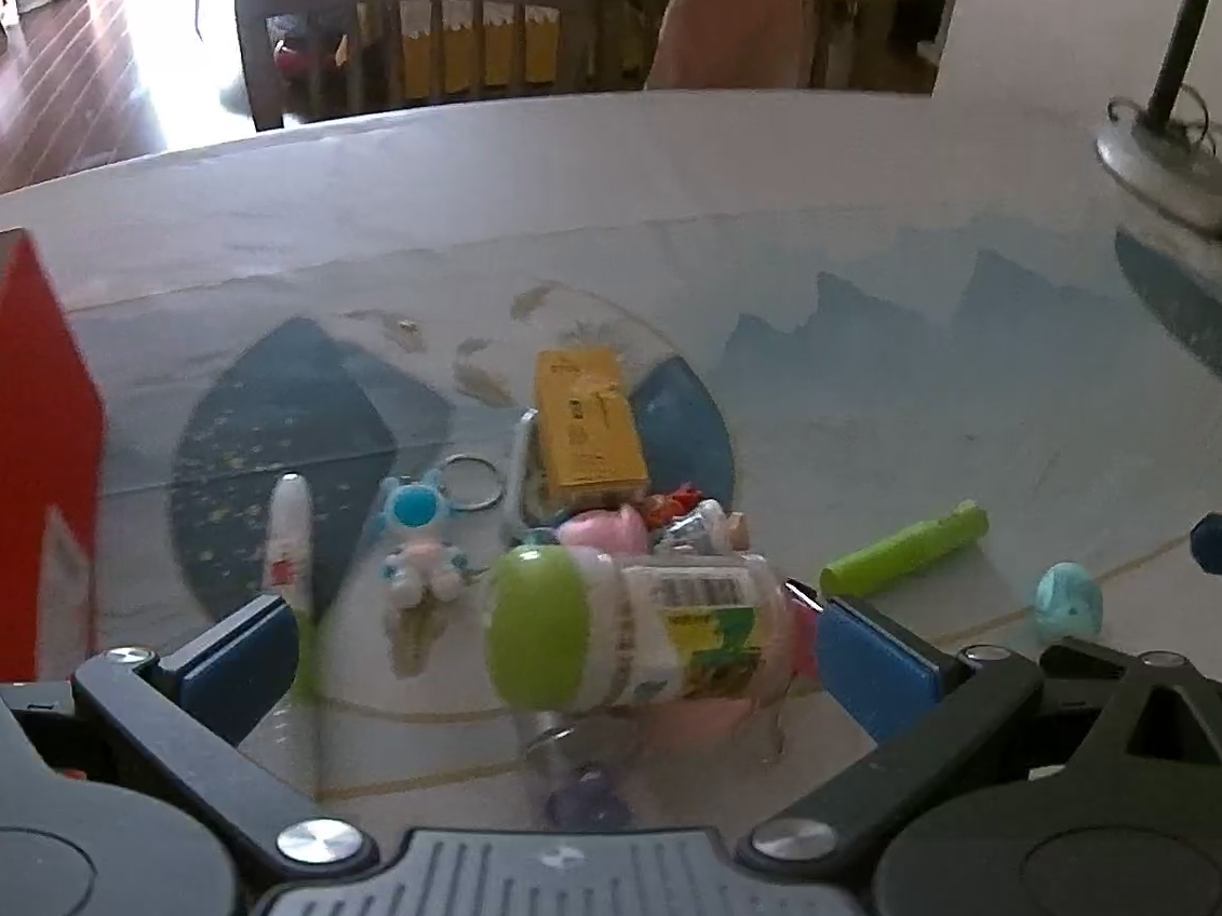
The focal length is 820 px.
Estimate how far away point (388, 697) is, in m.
0.27
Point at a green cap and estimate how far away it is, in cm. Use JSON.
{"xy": [537, 629], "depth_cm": 20.1}
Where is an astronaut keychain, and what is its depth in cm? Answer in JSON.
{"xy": [417, 544], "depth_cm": 29.7}
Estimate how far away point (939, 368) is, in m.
0.40
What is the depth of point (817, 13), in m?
1.05
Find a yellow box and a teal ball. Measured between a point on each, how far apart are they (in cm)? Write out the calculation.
Yellow box: pixel (585, 430), depth ≈ 29.3 cm
Teal ball: pixel (1071, 604), depth ≈ 27.2 cm
Gap in the image plane ≈ 20.7 cm
Depth gap = 29.3 - 27.2 = 2.1 cm
Distance = √(gap in the image plane² + depth gap²) = √(20.7² + 2.1²) = 20.8 cm
